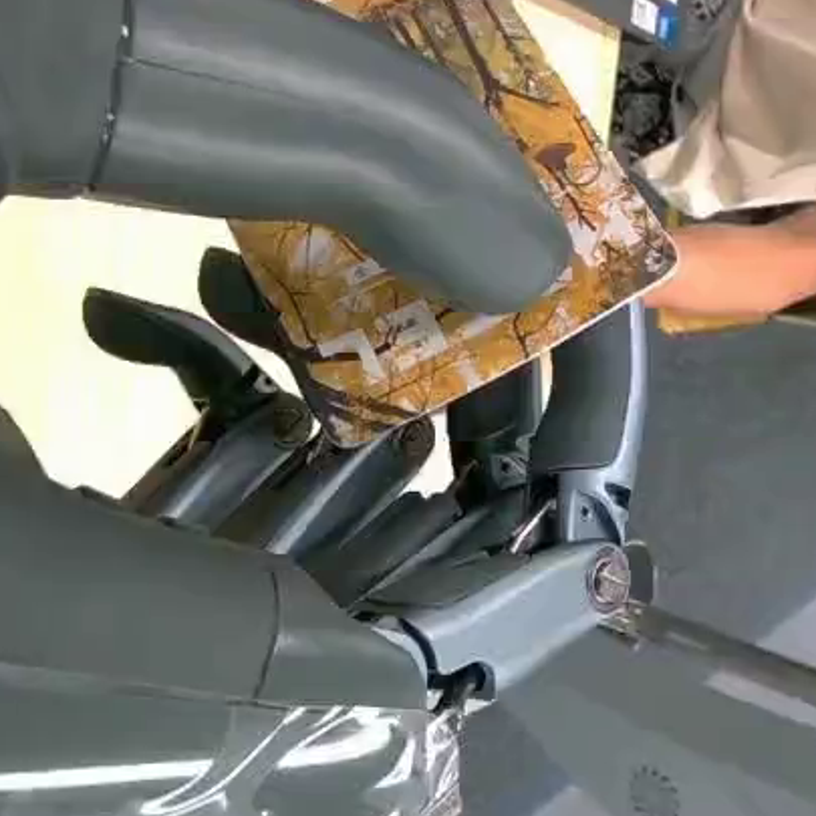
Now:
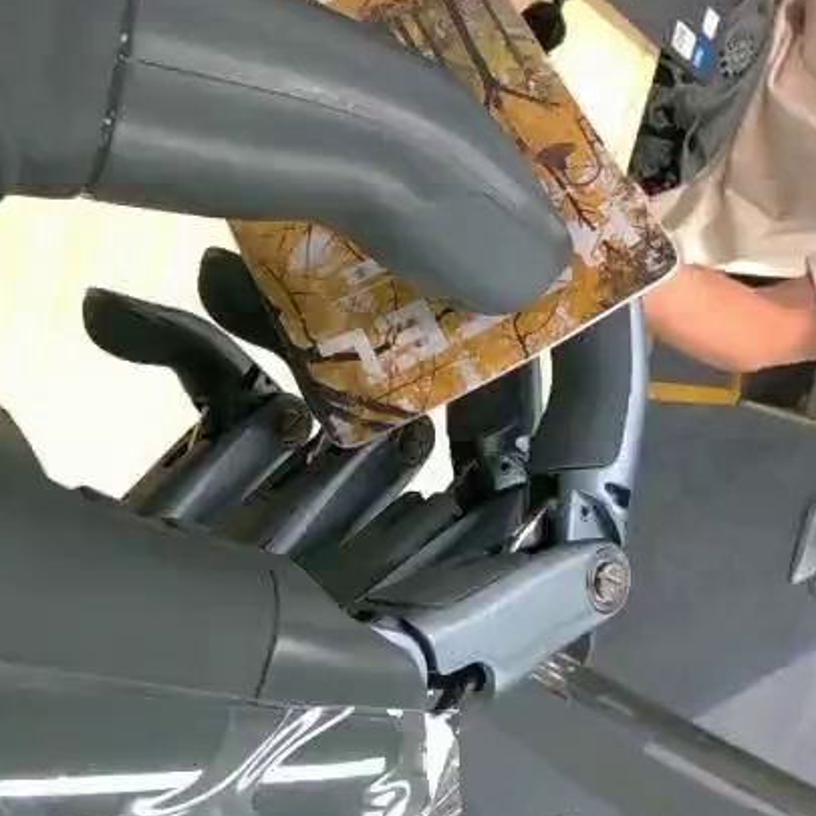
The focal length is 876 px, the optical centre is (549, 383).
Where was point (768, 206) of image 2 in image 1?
[769, 143]
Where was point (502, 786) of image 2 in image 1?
[585, 744]
